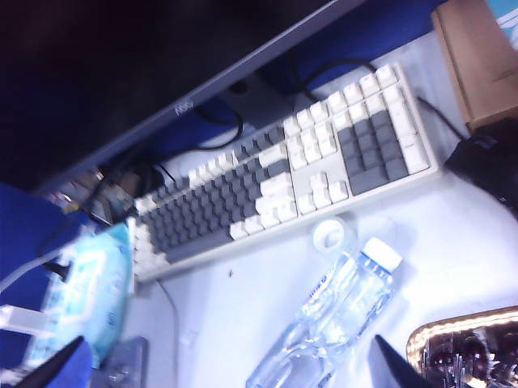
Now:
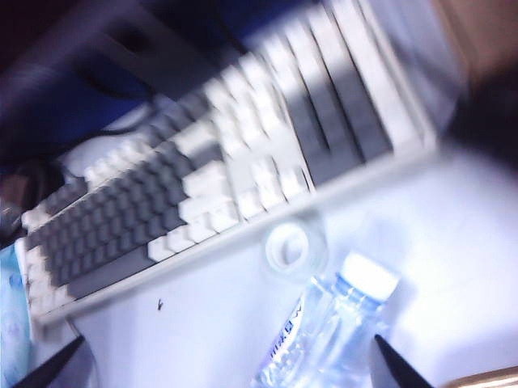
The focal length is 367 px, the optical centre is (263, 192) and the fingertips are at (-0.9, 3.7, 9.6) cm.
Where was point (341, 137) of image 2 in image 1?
[374, 163]
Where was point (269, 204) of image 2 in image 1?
[319, 205]
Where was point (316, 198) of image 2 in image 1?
[353, 203]
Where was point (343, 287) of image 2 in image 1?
[363, 259]
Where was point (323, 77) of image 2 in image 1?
[365, 120]
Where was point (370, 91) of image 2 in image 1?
[397, 132]
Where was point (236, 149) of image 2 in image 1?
[300, 166]
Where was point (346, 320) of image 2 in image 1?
[362, 279]
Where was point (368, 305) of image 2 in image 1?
[379, 271]
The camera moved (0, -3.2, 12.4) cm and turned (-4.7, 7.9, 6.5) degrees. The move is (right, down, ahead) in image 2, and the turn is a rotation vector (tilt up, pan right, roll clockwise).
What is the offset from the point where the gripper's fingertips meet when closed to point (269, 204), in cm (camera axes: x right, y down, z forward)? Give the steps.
Same point in image 1: (319, 205)
Lens distortion: small
With the camera's turn undone = (319, 205) rotated by (4.7, -7.9, -6.5) degrees = (267, 171)
Shift in y = 171 - 204 = -33 px
Pixels from centre = 171 - 192 = -21 px
Depth = (focal length * move down - pixels from centre * move ahead) / shift = (367 * (-3.2) - (-21) * 12.4) / (-33) = (-1174.4 - (-260.4)) / (-33) = -914 / (-33) = 27.7 cm
Right of the camera = (x - centre x) * depth / focal length = (269 - 263) * 27.7 / 367 = 0.5 cm
Down from the camera = (y - centre y) * depth / focal length = (204 - 192) * 27.7 / 367 = 0.9 cm
Offset = (right, down, depth) - fingertips = (0.5, 0.9, 27.7) - (-0.9, 3.7, 9.6) = (1.4, -2.8, 18.1) cm
Between the fingers? no
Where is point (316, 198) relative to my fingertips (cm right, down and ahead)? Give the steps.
Same point in image 1: (353, 203)
Lens distortion: small
With the camera's turn undone = (353, 203) rotated by (4.7, -7.9, -6.5) degrees = (300, 166)
Shift in y = 166 - 198 = -32 px
Pixels from centre = 166 - 192 = -26 px
Depth = (focal length * move down - pixels from centre * move ahead) / shift = (367 * (-3.2) - (-26) * 12.4) / (-32) = (-1174.4 - (-322.4)) / (-32) = -852 / (-32) = 26.6 cm
Right of the camera = (x - centre x) * depth / focal length = (316 - 263) * 26.6 / 367 = 3.8 cm
Down from the camera = (y - centre y) * depth / focal length = (198 - 192) * 26.6 / 367 = 0.4 cm
Offset = (right, down, depth) - fingertips = (3.8, 0.4, 26.6) - (-0.9, 3.7, 9.6) = (4.7, -3.3, 17.0) cm
Between the fingers? no
